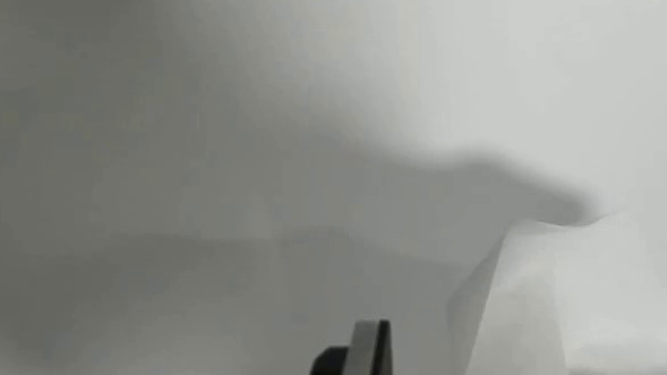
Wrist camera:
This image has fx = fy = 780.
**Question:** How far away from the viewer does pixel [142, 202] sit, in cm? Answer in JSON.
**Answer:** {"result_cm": 34.4}

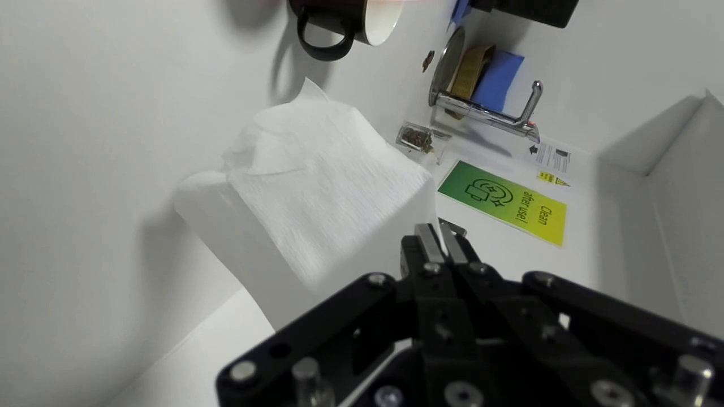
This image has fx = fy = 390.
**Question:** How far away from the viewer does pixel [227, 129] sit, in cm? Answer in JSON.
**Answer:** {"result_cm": 38.6}

